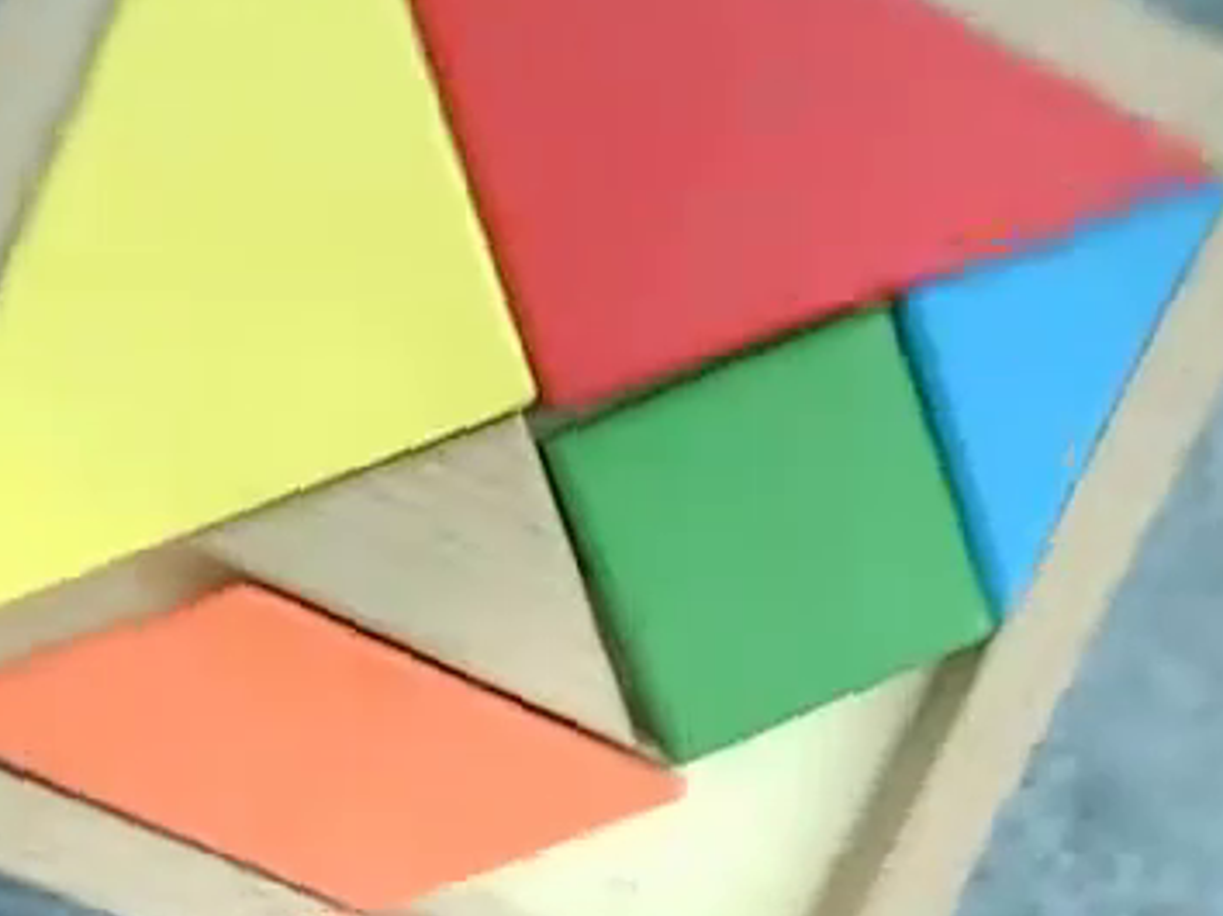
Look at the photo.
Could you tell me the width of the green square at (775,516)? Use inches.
Approx. 1.4 inches

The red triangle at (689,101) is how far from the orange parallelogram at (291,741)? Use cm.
Approx. 7.0 centimetres

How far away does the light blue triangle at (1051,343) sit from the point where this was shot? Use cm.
Approx. 15.0 centimetres

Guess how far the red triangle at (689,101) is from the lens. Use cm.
Approx. 14.2 centimetres

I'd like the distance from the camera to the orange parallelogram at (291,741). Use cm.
Approx. 15.2 centimetres

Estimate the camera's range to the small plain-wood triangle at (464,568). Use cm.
Approx. 15.0 centimetres

